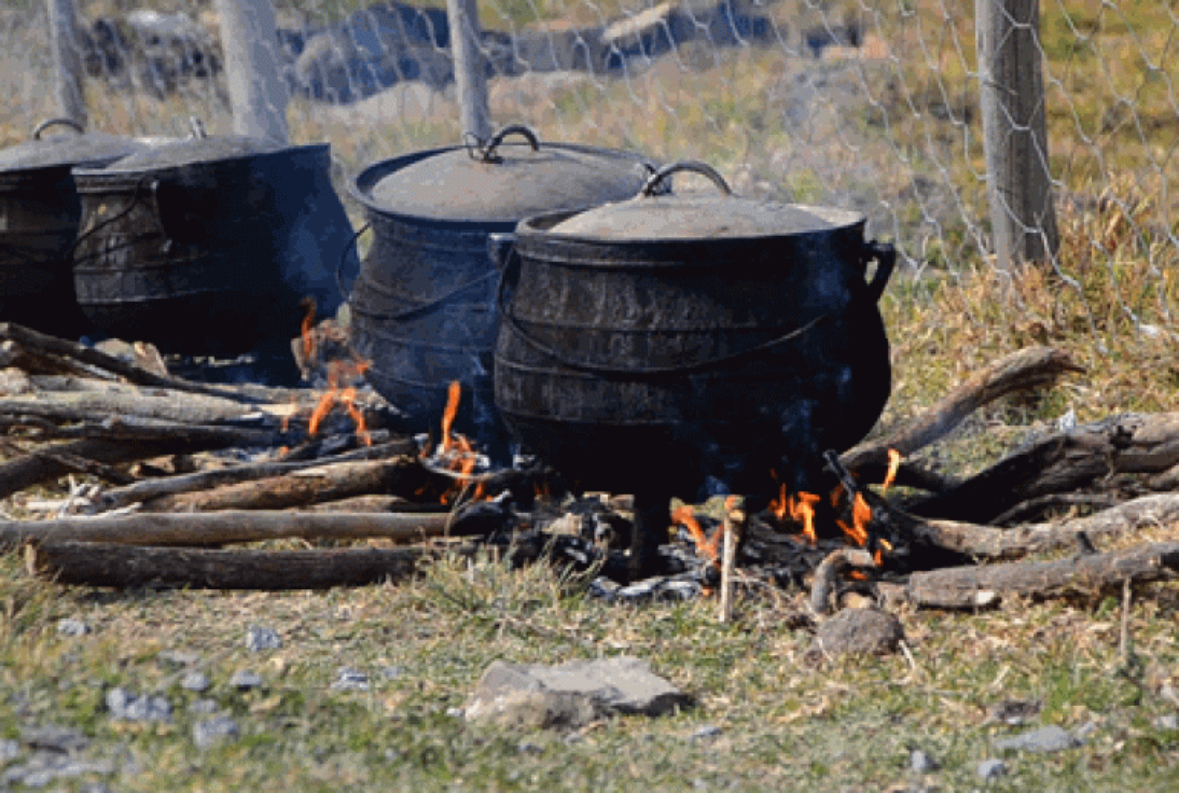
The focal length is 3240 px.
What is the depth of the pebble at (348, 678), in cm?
795.3
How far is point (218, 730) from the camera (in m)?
6.39
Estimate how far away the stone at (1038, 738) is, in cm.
662.5
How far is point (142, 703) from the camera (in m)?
6.52
